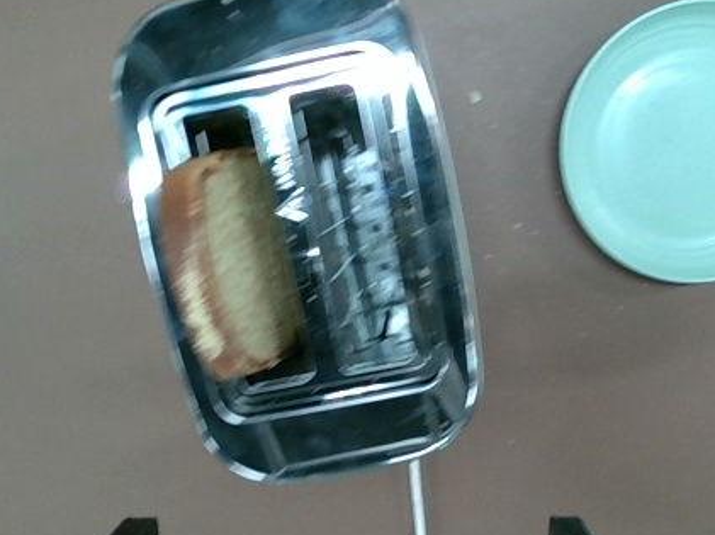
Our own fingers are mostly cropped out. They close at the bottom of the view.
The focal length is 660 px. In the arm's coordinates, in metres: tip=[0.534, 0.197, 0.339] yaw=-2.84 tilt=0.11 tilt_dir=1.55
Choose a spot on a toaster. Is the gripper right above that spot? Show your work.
Toaster: pixel (299, 225)
Where the gripper would land: (389, 342)
Offset right in the image ≈ -0.043 m
Offset up in the image ≈ 0.060 m
Image right, in the arm's axes = (cos(yaw), sin(yaw)) = (cos(-2.84), sin(-2.84)) = (-0.955, -0.297)
Image up, in the arm's axes = (-sin(yaw), cos(yaw)) = (0.297, -0.955)
Move = offset right × image right + offset up × image up = -0.043 × (-0.955, -0.297) + 0.060 × (0.297, -0.955) = (0.059, -0.045) m
Target = tip + move = (0.534, 0.197) + (0.059, -0.045) = (0.593, 0.152) m
Length of the move = √(0.059² + (-0.045)²) = 0.074 m
Lined up (within 0.02 m)? 0.074 ≥ 0.02, so no
